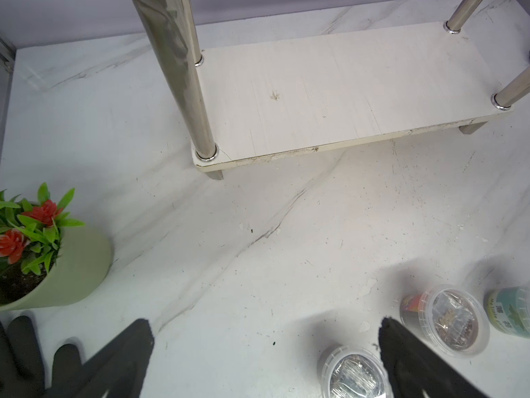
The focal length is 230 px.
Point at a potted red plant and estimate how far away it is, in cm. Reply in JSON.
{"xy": [17, 257], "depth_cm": 21.0}
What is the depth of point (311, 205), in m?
0.362
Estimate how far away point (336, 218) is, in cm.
35.7
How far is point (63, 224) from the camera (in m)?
0.231
